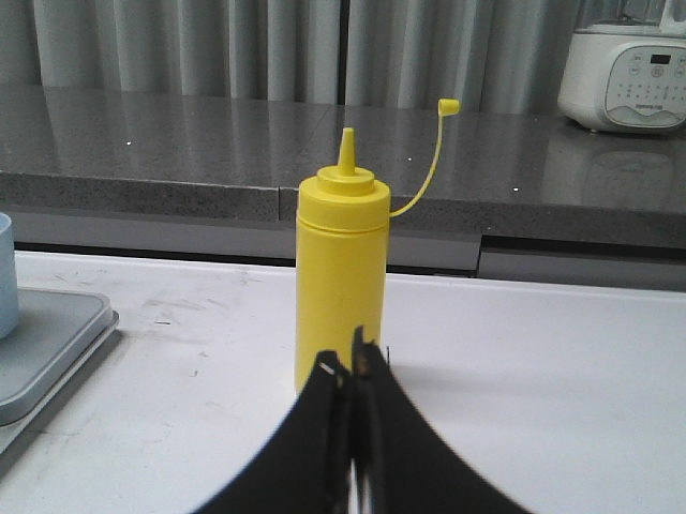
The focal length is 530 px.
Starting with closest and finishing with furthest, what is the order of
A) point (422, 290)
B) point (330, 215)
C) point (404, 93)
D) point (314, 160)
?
point (330, 215) → point (422, 290) → point (314, 160) → point (404, 93)

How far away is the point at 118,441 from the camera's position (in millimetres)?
351

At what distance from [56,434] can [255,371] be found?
0.468ft

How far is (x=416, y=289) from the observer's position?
56.8 cm

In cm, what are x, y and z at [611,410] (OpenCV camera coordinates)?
(20.5, 12.6, 40.2)

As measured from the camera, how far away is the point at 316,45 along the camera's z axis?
43.83 inches

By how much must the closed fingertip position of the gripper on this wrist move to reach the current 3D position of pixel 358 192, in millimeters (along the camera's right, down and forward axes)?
(9, -65, 215)

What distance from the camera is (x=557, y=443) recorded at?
1.205ft

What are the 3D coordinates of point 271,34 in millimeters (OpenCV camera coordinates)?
(-142, -438, 1108)

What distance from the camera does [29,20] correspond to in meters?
1.173

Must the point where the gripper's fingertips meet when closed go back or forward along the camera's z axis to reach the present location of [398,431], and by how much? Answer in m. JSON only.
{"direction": "back", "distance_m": 0.037}

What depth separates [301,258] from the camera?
34.2 centimetres

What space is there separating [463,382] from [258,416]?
16.4 cm

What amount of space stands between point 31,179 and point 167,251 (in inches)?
6.27

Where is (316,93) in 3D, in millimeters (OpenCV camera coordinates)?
(-50, -328, 1149)

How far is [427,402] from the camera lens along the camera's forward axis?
401 millimetres

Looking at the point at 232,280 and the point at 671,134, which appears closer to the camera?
the point at 232,280

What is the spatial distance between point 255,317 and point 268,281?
7.6 centimetres

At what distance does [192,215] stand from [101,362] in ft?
0.653

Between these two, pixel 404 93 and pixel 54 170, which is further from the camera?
pixel 404 93

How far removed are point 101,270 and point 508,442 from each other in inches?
17.44

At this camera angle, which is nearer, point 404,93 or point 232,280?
point 232,280

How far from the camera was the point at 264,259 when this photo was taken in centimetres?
61.3

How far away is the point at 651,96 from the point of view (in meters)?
0.865

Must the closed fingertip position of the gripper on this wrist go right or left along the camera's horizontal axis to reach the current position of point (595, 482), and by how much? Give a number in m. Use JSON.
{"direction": "right", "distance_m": 0.159}

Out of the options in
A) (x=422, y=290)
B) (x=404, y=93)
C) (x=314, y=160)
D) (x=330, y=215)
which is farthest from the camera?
(x=404, y=93)

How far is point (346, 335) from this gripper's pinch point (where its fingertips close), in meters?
0.246
